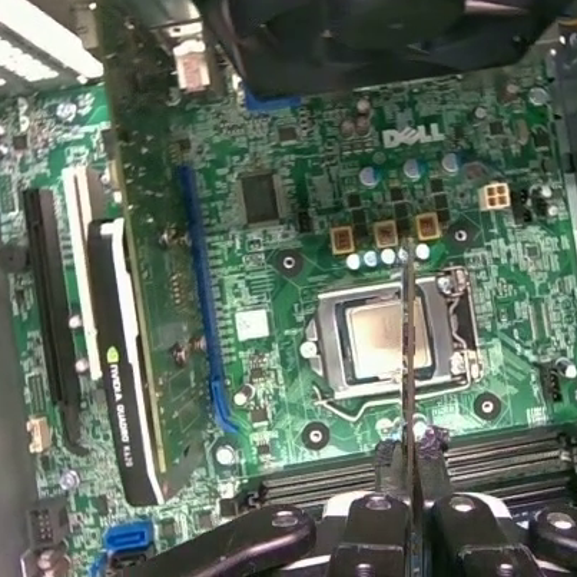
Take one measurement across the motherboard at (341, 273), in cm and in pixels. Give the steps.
Actual size ≈ 24.4 cm
Edge pixels: (13, 307), (576, 249)
Apparent size = √((576 − 13)² + (307 − 249)²) = 566 px
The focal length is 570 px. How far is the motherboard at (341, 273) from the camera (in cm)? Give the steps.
Distance = focal length × actual size ÷ apparent size = 570 × 24.4 ÷ 566 = 24.6 cm
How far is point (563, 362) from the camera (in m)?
0.247
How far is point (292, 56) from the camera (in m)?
0.175
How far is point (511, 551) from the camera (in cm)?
8.4
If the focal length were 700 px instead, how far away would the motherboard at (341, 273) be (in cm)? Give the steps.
Distance = focal length × actual size ÷ apparent size = 700 × 24.4 ÷ 566 = 30.2 cm
